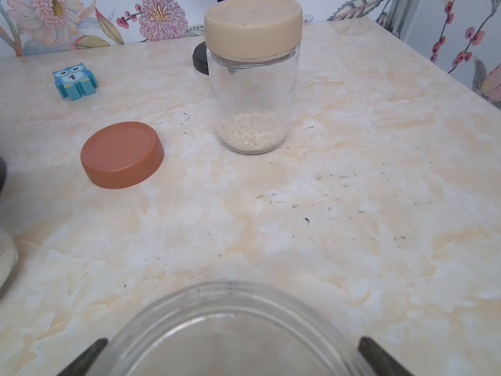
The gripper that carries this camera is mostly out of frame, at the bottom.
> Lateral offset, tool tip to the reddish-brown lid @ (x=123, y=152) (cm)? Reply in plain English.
Measured left/right from the fingertips, the reddish-brown lid @ (x=123, y=152) sits 11.6 cm to the left.
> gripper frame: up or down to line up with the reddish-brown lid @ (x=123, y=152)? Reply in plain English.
To aim directly at the reddish-brown lid @ (x=123, y=152), the end effector must shift, in its own frame, up.
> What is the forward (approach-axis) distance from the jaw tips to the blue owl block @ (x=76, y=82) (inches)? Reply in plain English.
In the gripper's forward direction, the gap from the tips to the blue owl block @ (x=76, y=82) measures 13.4 in.
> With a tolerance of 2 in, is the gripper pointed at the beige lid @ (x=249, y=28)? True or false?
False.
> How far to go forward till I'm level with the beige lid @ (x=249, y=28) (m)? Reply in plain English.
Counting only the direction the gripper points, the beige lid @ (x=249, y=28) is ahead of the jaw tips by 0.164 m.
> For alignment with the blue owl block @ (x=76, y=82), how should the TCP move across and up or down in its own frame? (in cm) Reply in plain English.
To center the blue owl block @ (x=76, y=82) on the tool axis, the gripper moves 23.2 cm to the left and 8.5 cm up.
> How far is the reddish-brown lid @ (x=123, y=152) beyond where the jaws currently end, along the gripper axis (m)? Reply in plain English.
Depth-wise, along the approach, the reddish-brown lid @ (x=123, y=152) lies in front of the fingers by 0.196 m.
